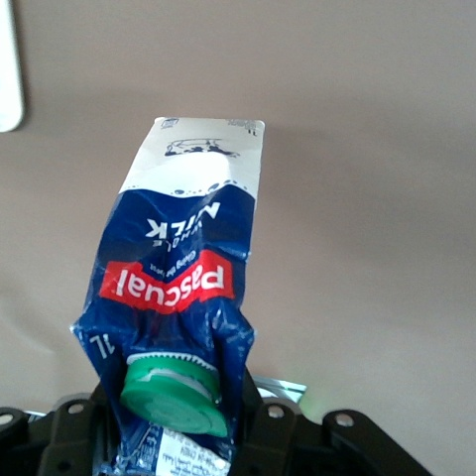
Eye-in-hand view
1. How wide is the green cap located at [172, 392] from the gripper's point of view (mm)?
29
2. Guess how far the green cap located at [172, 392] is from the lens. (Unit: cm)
11.2
